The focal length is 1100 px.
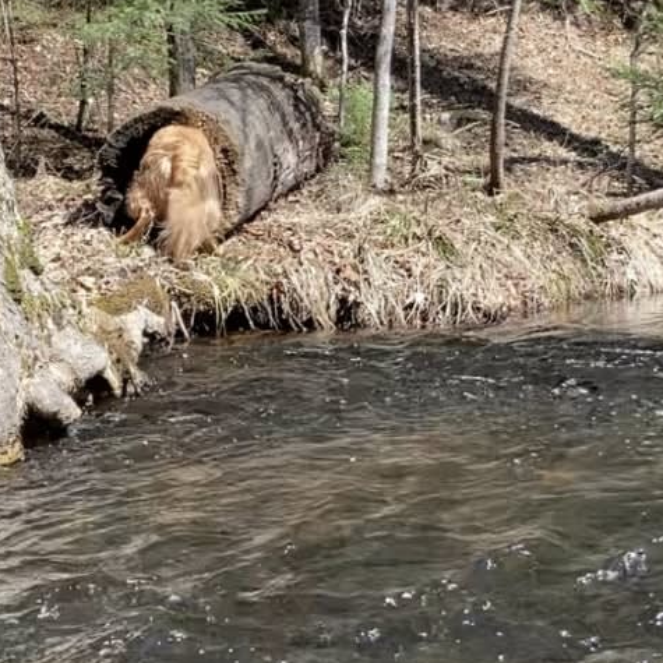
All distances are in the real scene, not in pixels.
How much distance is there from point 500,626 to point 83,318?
151 inches

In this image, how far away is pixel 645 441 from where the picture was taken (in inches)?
214

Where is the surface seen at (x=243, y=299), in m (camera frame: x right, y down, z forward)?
(-0.65, -0.24, 8.13)

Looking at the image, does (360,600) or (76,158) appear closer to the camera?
(360,600)

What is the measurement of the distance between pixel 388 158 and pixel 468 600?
30.8 ft

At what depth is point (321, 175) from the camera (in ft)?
37.2

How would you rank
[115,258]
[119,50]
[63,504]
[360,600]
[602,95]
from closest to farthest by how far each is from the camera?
[360,600], [63,504], [115,258], [119,50], [602,95]

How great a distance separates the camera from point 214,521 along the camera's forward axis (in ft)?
14.9

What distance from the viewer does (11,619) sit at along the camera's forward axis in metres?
3.67

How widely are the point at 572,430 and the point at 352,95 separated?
8.19m

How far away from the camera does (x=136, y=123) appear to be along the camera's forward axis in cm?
896

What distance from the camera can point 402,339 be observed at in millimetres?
8076

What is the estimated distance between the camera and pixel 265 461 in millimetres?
5311

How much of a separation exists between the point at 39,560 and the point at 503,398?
3086 mm

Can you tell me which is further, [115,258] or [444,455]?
[115,258]

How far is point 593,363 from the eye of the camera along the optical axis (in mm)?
7104

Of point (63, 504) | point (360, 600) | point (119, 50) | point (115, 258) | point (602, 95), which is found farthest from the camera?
point (602, 95)

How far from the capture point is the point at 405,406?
6.26m

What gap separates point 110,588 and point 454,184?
842 cm

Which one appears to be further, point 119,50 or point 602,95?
point 602,95

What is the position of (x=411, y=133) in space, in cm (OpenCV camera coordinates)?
(96, -240, 1330)

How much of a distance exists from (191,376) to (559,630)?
3883 millimetres

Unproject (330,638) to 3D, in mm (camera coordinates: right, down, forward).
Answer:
(-4, 967, 3508)
